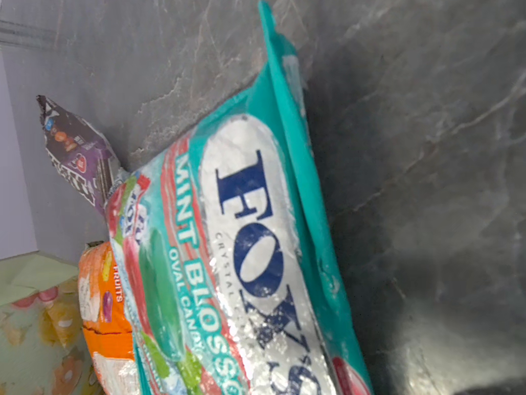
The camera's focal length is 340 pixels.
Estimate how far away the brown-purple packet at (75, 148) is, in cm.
24.7
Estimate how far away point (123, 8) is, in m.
0.21
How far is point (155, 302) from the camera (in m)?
0.14
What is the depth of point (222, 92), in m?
0.15
